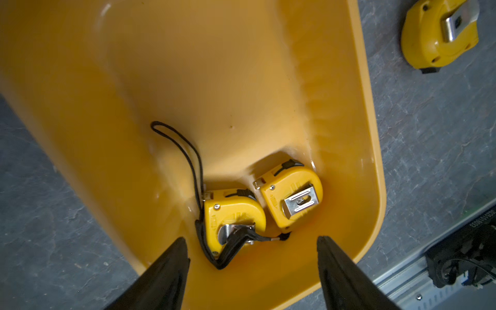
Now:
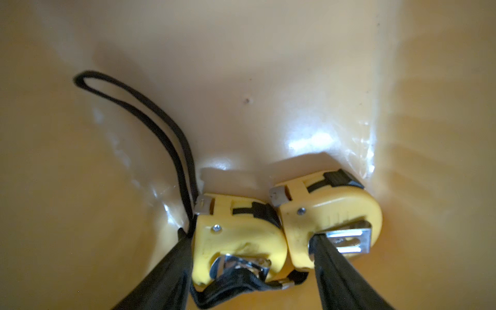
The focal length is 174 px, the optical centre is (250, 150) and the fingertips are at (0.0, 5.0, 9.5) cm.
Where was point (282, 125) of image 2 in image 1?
[253, 139]
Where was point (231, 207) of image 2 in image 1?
[223, 195]
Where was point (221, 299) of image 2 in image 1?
[232, 254]
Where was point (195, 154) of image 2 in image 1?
[203, 165]
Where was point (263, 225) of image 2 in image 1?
[245, 200]
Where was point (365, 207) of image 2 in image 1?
[308, 175]
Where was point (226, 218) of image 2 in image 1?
[222, 199]
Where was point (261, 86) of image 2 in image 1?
[237, 117]
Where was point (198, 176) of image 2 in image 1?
[204, 179]
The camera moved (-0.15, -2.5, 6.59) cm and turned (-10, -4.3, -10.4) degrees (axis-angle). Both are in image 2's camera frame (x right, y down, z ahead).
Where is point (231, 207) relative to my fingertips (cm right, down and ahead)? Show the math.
Same point in image 1: (223, 195)
Lens distortion: small
Corrected for the turn = (223, 195) rotated by (10, 4.3, 10.4) degrees = (232, 159)
Shift in y = 159 - 207 = -48 px
Pixels from centre = 159 - 150 = 9 px
Depth = (focal length * move down - pixels from centre * move ahead) / shift = (174 * (-2.5) - 9 * 6.59) / (-48) = (-435 - 59.31) / (-48) = -494.31 / (-48) = 10.3 cm
Right of the camera ≈ -1.1 cm
Down from the camera ≈ 3.2 cm
From the fingertips = (right, down, depth) - fingertips = (-1.1, 3.2, 10.3) - (0.0, 5.0, 9.5) = (-1.1, -1.8, 0.8) cm
Between the fingers? no
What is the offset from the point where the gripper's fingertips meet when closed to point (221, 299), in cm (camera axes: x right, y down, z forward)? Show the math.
Same point in image 1: (232, 254)
Lens distortion: small
Corrected for the turn = (232, 254) rotated by (10, 4.3, 10.4) degrees = (232, 213)
Shift in y = 213 - 299 = -86 px
Pixels from centre = 213 - 150 = 63 px
Depth = (focal length * move down - pixels from centre * move ahead) / shift = (174 * (-2.5) - 63 * 6.59) / (-86) = (-435 - 415.17) / (-86) = -850.17 / (-86) = 9.9 cm
Right of the camera ≈ -1.7 cm
Down from the camera ≈ 7.9 cm
From the fingertips = (right, down, depth) - fingertips = (-1.7, 7.9, 9.9) - (0.0, 5.0, 9.5) = (-1.7, 2.9, 0.4) cm
Between the fingers? no
